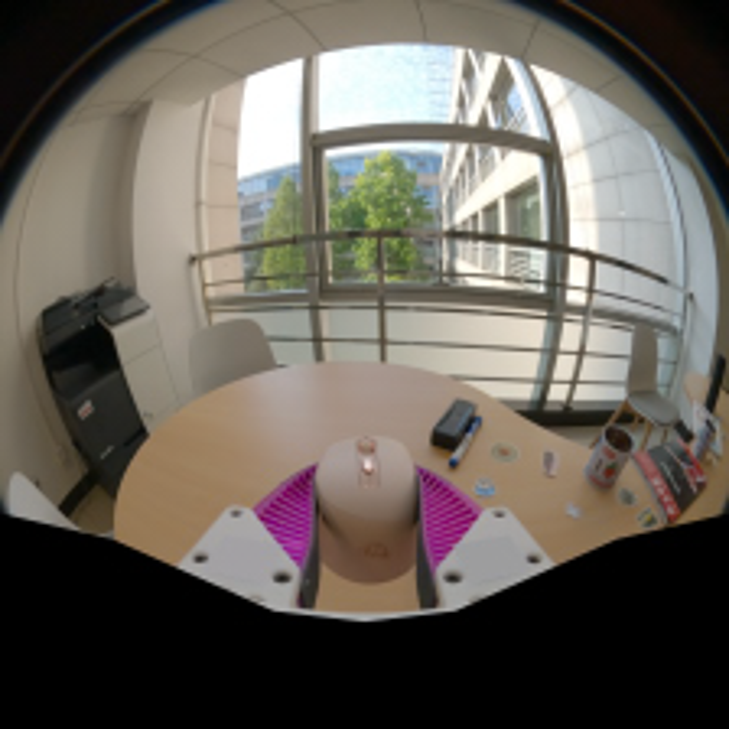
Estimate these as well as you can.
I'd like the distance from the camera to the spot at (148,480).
Depth: 36.3 centimeters.

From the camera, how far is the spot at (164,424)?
Looks like 52.7 centimeters.

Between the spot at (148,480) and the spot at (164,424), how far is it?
That's roughly 19.3 centimeters.

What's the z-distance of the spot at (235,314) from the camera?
Close to 196.1 centimeters.

